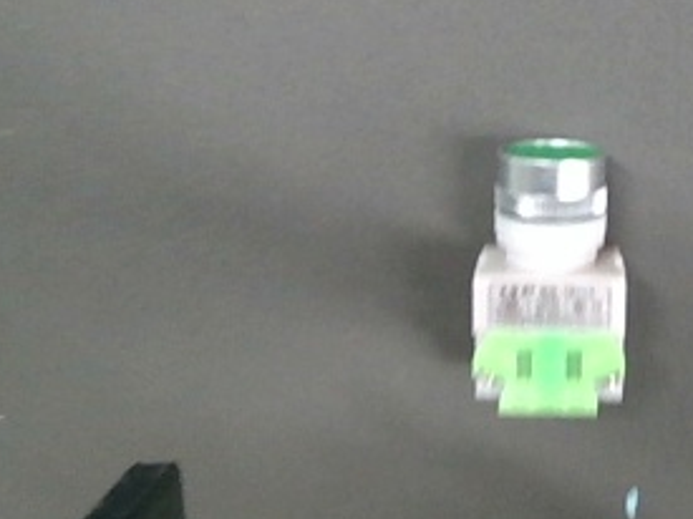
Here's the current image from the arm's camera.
camera to the green button at 550,283 distance pls

~230 mm.

What's the distance from my viewpoint to the spot at 134,283?

~282 mm.

In this picture, how far from the camera is the spot at 439,517?

~283 mm.

What's the depth of the spot at 142,11 in this frame?

~261 mm.

Looking at this photo, what's the depth of the spot at 190,13?

~258 mm.

At what distance from the camera does the spot at 356,66 appear?

~253 mm.

